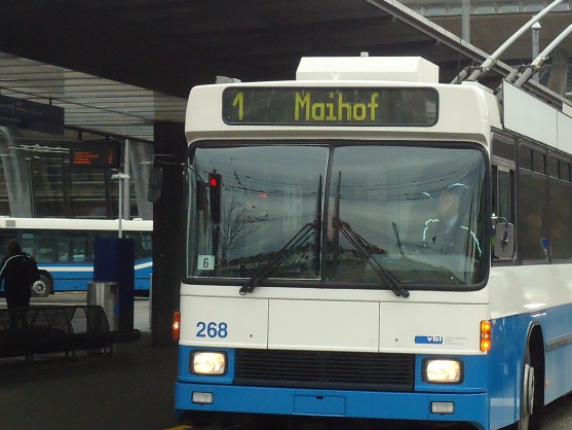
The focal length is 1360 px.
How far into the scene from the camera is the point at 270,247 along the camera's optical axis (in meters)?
10.9

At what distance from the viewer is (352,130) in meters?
10.9

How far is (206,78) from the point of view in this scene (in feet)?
70.6

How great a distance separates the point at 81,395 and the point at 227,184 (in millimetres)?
5867

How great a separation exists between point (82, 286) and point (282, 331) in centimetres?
4225

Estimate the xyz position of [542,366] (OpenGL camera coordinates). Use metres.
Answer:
(2.43, -1.44, -12.81)

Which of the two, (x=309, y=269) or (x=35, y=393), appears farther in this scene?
(x=35, y=393)

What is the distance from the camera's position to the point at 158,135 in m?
25.8

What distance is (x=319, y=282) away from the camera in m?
10.7

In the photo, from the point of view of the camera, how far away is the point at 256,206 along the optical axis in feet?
36.0

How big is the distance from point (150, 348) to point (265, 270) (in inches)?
540

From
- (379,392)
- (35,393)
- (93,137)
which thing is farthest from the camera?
(93,137)

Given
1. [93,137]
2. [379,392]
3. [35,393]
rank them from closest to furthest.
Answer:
1. [379,392]
2. [35,393]
3. [93,137]

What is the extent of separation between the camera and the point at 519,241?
1186cm

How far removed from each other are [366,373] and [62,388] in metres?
7.37

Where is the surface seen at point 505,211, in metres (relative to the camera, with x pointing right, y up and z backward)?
(1.84, 0.03, -11.32)

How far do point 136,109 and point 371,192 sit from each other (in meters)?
14.9

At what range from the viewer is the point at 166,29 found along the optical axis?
18.0 m

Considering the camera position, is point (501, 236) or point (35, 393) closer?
point (501, 236)

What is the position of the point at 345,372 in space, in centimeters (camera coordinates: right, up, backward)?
(46, -122, -1061)

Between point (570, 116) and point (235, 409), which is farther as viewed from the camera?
point (570, 116)

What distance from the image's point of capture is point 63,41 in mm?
18519

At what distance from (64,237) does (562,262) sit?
39420mm
